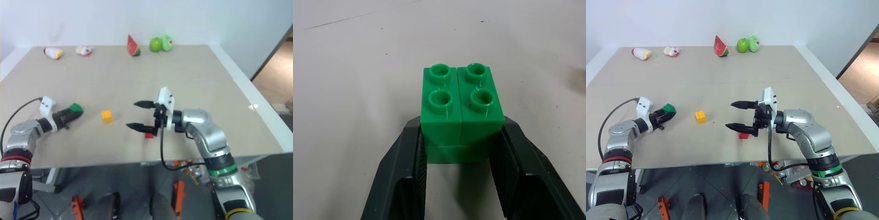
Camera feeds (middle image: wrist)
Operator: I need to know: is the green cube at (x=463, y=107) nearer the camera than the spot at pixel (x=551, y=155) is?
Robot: yes
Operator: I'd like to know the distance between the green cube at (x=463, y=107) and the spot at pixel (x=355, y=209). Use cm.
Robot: approximately 6.5 cm
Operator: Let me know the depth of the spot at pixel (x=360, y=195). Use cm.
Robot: approximately 8.3 cm
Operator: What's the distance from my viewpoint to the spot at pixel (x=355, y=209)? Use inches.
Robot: approximately 3.1 in
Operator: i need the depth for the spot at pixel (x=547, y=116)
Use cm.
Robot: approximately 11.1 cm
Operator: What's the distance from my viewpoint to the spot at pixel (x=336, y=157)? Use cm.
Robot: approximately 9.5 cm
